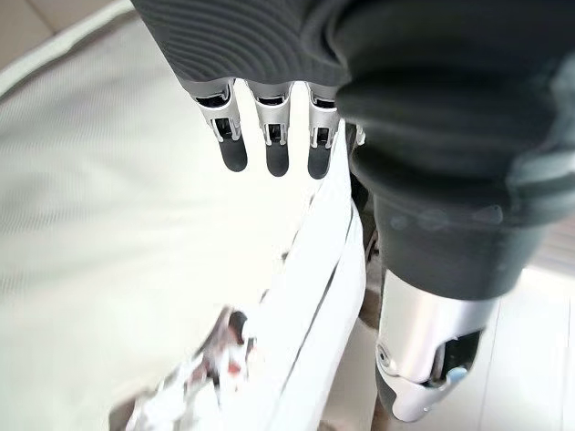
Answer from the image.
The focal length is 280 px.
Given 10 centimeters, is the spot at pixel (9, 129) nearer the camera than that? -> no
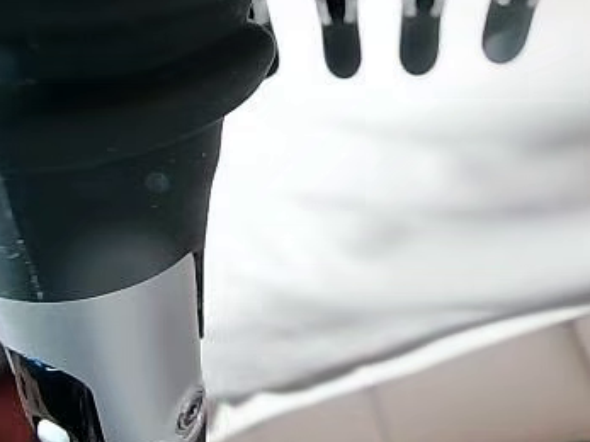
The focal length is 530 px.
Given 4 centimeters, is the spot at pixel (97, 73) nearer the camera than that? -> no
